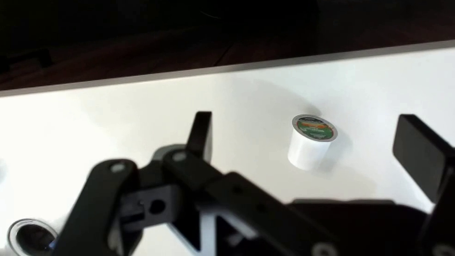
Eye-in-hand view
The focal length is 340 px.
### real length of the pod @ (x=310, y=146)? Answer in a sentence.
It's 6.0 centimeters long.

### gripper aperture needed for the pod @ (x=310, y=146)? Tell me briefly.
Close to 4.2 centimeters.

